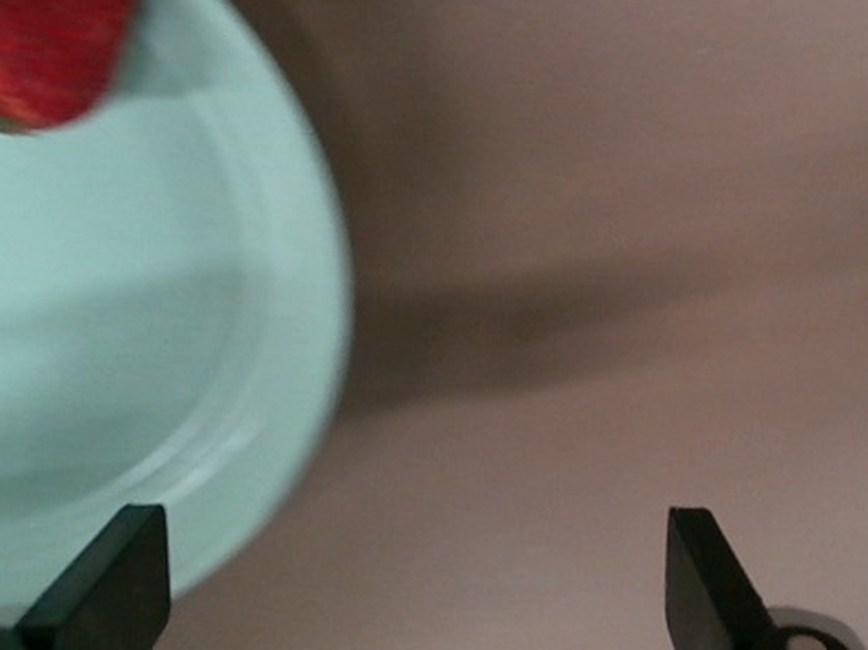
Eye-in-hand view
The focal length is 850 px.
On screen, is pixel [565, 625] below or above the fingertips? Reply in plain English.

In the photo, pixel [565, 625] is below the fingertips.

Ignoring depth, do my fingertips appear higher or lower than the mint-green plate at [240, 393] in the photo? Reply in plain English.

The fingertips are lower in the photo.

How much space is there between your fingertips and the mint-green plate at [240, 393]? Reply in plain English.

Something like 5.7 cm.

